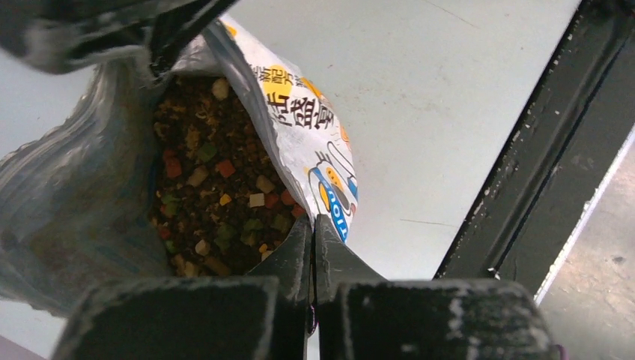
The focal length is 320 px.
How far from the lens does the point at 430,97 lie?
1.339ft

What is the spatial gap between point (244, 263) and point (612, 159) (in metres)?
0.453

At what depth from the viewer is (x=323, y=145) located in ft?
0.771

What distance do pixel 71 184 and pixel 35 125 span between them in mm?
375

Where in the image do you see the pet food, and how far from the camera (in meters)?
(217, 187), 0.285 meters

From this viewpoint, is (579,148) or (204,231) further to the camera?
(579,148)

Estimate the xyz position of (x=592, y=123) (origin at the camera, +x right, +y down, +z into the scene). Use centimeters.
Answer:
(33.7, -7.1, 39.3)

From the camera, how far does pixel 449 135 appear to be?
410 mm

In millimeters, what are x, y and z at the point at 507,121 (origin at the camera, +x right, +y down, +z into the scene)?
(237, -74, 404)

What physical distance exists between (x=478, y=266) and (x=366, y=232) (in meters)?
0.151

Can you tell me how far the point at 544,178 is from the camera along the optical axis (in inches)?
15.86

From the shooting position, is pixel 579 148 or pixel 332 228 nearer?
pixel 332 228

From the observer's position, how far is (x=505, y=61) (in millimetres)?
399

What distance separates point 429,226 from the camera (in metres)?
0.419

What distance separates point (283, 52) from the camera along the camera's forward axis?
0.416m

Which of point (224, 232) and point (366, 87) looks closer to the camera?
point (224, 232)

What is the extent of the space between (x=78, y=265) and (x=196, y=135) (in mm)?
132

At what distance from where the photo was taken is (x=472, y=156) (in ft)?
1.344
